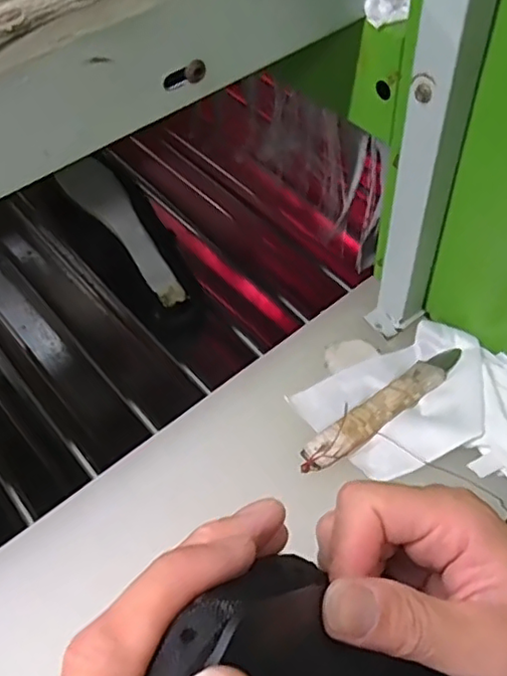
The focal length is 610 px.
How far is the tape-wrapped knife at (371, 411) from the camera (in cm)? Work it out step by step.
Opposite edges: (300, 472), (460, 348)
Actual size across the view ≈ 16.4 cm
Size in pixels = sqrt((460 - 300)^2 + (472 - 348)^2) = 202 px
Distance = focal length * actual size / size in pixels = 610 * 16.4 / 202 = 49.5 cm
